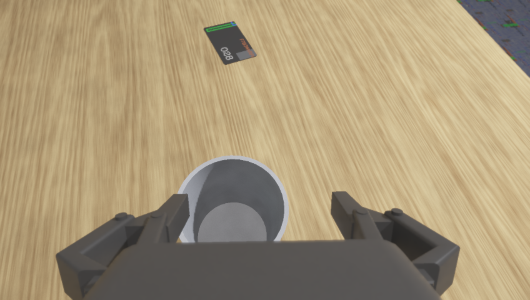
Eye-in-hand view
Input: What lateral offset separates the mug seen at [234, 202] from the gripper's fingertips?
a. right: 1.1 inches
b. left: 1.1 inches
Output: b
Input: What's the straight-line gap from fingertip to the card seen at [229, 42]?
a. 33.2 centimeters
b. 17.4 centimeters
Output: a
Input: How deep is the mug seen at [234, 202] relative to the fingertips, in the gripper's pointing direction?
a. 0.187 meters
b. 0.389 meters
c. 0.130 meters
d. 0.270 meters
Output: c
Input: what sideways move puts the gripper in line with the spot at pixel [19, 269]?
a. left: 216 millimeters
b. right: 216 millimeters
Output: a
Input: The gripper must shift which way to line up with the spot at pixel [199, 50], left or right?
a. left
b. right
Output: a
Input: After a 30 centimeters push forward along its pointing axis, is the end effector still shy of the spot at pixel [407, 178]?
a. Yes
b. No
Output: b
